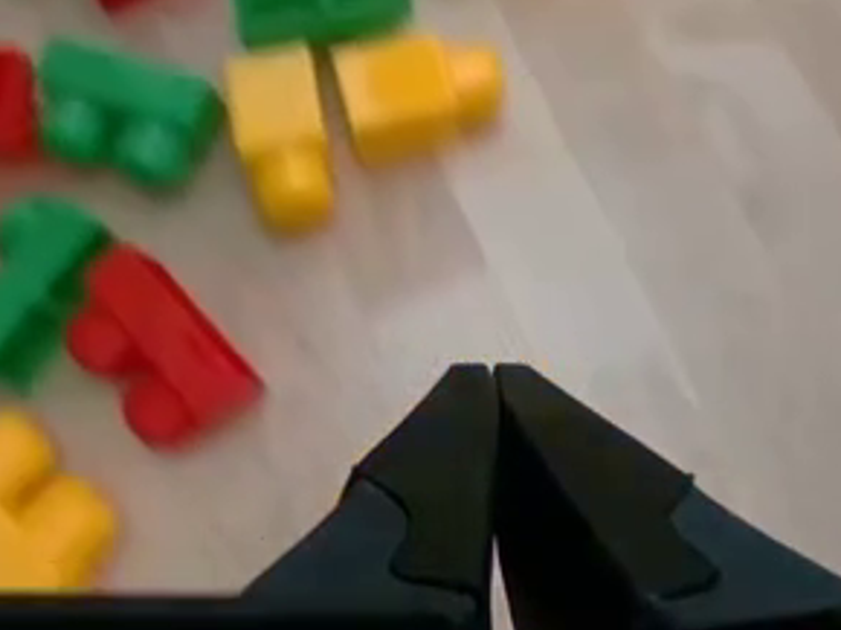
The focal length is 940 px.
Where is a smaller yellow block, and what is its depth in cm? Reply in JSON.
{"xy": [419, 82], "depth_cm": 32.7}
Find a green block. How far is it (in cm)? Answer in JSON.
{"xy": [129, 111], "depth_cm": 33.0}
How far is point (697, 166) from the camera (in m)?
0.345
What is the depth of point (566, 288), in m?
0.332
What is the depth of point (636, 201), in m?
0.342
